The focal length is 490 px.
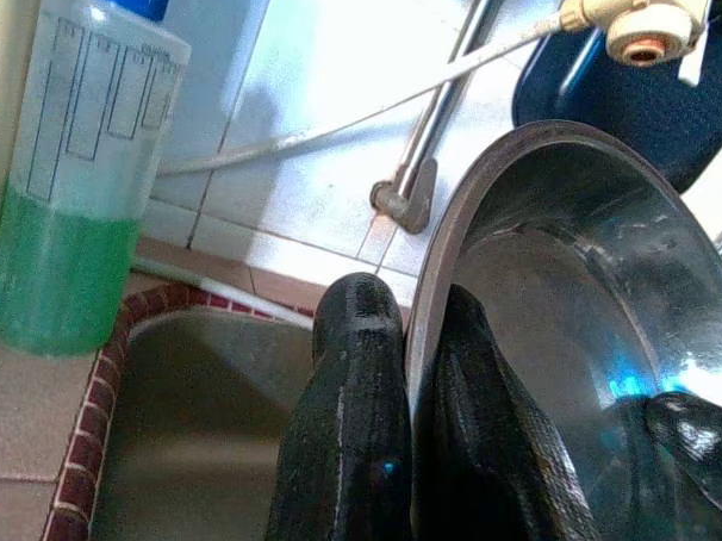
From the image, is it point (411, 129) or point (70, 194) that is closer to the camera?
point (70, 194)

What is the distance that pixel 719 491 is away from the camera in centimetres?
14.9

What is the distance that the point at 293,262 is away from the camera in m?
0.471

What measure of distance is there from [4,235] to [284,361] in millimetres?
230

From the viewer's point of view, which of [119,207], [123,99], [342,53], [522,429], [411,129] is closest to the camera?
[522,429]

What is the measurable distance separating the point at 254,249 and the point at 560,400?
1.126 feet

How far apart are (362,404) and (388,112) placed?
0.412 m

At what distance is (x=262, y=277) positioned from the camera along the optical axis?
1.466ft

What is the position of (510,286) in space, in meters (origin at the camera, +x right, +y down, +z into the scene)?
(0.050, 0.005, 0.158)

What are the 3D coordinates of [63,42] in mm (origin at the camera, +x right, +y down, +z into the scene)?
(-120, -92, 194)

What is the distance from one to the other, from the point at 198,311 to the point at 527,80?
1.206ft

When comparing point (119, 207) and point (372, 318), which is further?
point (119, 207)

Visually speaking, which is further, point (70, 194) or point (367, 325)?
point (70, 194)

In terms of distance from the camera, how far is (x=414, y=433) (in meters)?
0.068

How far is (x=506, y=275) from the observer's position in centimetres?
15.8

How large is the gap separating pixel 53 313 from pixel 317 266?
0.268 meters

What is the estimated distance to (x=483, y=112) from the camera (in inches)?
18.56

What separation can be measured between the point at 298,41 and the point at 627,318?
331 millimetres

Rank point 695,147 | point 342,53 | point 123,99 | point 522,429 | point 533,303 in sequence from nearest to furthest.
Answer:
point 522,429 < point 533,303 < point 123,99 < point 342,53 < point 695,147

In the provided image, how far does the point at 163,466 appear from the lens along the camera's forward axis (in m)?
0.374

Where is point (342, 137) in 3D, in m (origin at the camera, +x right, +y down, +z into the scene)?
(-0.016, -0.120, 0.435)

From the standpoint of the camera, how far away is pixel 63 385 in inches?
9.24

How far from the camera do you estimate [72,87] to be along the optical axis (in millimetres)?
199
